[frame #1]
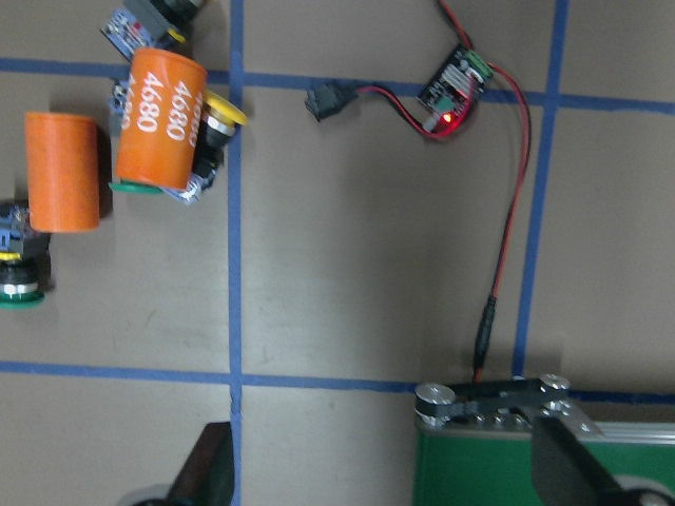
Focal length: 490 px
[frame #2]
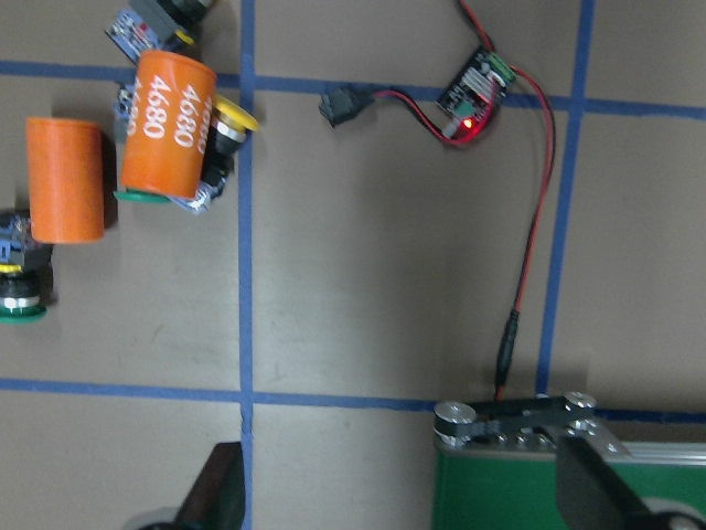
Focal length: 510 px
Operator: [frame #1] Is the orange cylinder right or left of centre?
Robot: Left.
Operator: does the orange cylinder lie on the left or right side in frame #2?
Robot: Left.
